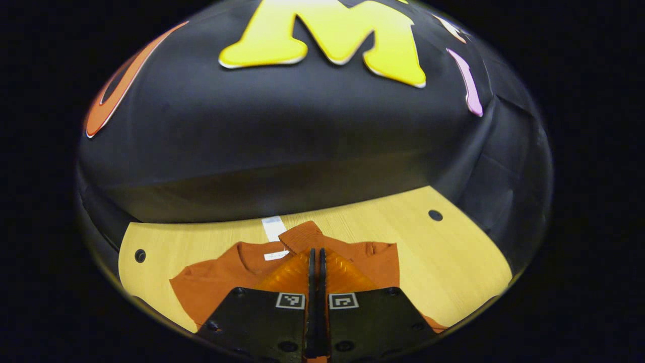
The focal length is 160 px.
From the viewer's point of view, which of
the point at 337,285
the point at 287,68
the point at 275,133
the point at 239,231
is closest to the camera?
the point at 337,285

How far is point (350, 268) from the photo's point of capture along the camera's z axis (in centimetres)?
10.3

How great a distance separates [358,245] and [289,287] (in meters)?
0.20

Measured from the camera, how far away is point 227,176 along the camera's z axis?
20.2 centimetres

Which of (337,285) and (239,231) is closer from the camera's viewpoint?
(337,285)

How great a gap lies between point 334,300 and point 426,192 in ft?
1.48

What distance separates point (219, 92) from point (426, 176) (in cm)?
49.8

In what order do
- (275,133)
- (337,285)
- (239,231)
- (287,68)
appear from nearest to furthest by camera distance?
1. (337,285)
2. (287,68)
3. (275,133)
4. (239,231)

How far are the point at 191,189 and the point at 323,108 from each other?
9.37 inches

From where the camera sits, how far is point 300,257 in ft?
0.40

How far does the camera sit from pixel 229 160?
0.611 ft

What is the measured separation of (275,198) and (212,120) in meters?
0.17

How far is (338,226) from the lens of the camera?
287 millimetres

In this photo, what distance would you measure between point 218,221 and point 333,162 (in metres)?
0.25

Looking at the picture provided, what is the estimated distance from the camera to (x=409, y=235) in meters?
0.26

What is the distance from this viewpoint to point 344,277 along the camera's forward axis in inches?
3.64

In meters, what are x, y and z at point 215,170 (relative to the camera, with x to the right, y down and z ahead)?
(-0.146, -0.023, 0.188)

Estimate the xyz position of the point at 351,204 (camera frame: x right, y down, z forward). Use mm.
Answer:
(66, 49, 340)

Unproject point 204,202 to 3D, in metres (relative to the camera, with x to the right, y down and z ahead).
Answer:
(-0.197, 0.034, 0.220)

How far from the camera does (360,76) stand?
0.16 metres

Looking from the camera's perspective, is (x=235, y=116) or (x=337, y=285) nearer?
(x=337, y=285)

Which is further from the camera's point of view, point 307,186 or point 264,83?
point 307,186

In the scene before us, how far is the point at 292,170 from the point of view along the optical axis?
234 millimetres
